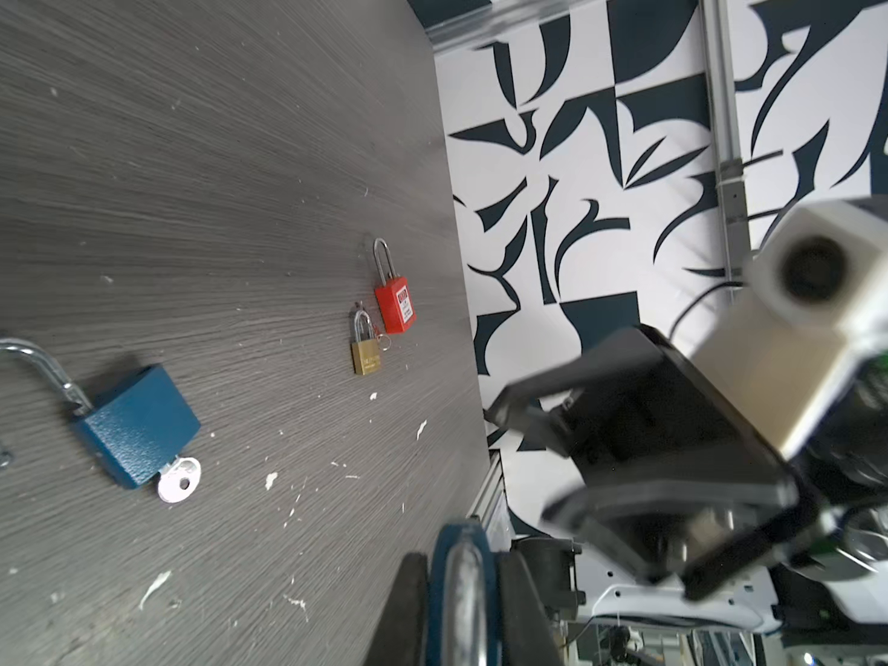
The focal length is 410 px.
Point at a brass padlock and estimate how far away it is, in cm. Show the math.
Pixel: (364, 346)
Edge pixels: (361, 308), (367, 374)
Size in the image = √((367 − 361)² + (374 − 308)²) = 66 px
Real size ≈ 5.6 cm
Depth = focal length × real size ÷ size in the image = 410 × 5.6 ÷ 66 = 34.8 cm
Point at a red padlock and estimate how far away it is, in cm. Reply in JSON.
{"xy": [392, 296], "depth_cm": 39.9}
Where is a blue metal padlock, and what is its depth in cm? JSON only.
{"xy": [138, 427], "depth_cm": 16.7}
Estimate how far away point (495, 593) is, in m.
0.075
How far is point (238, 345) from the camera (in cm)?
23.7
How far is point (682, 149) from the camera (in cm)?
67.1
